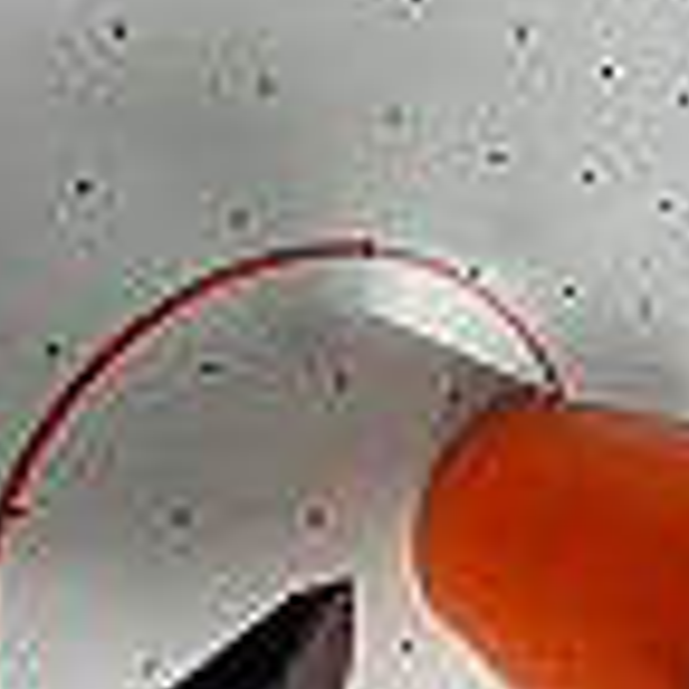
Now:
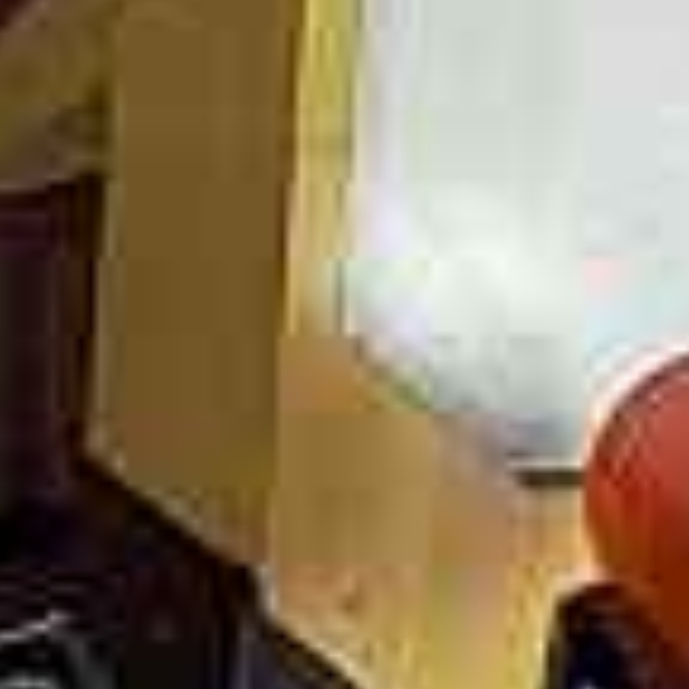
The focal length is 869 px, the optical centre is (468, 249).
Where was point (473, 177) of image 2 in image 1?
out of view
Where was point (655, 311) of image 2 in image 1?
out of view
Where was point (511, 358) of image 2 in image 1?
out of view
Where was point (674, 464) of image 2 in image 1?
out of view
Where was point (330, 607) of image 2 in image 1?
out of view
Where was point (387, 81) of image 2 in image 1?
out of view
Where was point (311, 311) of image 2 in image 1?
out of view
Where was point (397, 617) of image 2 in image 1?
out of view
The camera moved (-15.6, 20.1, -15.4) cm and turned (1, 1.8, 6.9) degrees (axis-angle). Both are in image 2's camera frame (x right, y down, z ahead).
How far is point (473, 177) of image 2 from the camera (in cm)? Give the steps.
Match in image 1: out of view, so can't triangulate
Estimated depth ~ 22.1 cm
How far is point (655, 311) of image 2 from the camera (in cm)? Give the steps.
Match in image 1: out of view, so can't triangulate
Estimated depth ~ 26.0 cm
